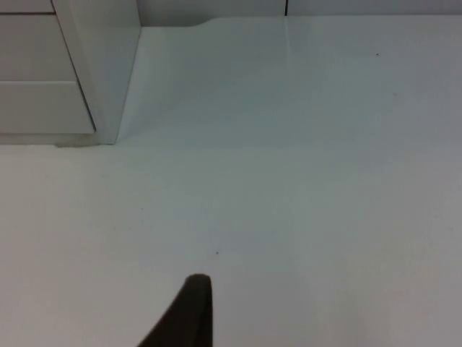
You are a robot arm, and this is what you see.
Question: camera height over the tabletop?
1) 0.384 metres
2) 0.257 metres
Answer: 1

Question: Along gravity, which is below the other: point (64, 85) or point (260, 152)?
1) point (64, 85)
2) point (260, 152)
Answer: 2

